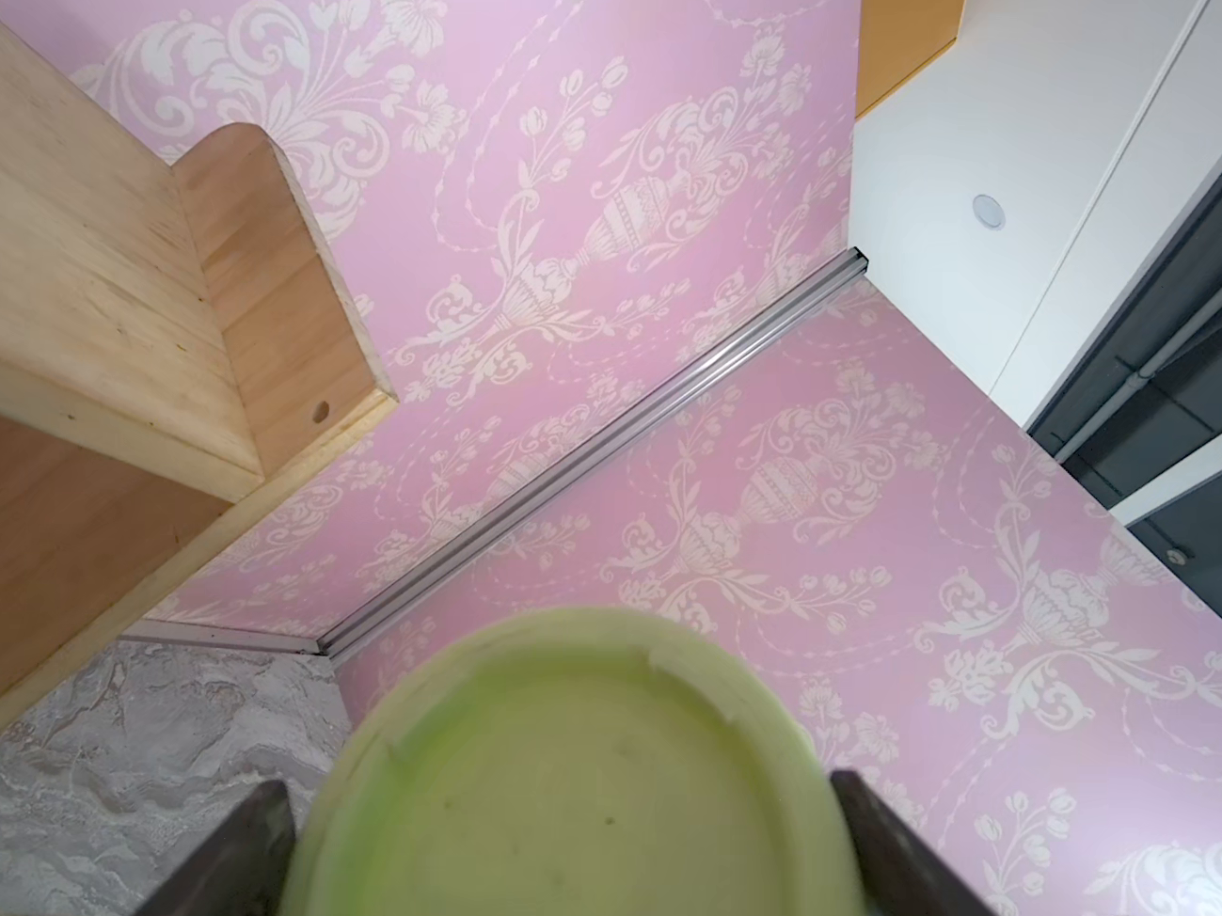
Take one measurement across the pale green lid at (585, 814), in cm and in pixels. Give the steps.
True size ≈ 7.4 cm
Opposite edges: (310, 814), (840, 814)
Size in the image = 840 − 310 = 530 px
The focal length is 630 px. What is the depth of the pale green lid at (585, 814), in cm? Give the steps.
Distance = focal length × true size ÷ size in the image = 630 × 7.4 ÷ 530 = 8.8 cm
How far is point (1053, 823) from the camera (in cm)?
65.0
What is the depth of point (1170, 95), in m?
1.560
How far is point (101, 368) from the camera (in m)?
0.180
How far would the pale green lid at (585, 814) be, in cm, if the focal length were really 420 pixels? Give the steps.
Distance = focal length × true size ÷ size in the image = 420 × 7.4 ÷ 530 = 5.9 cm
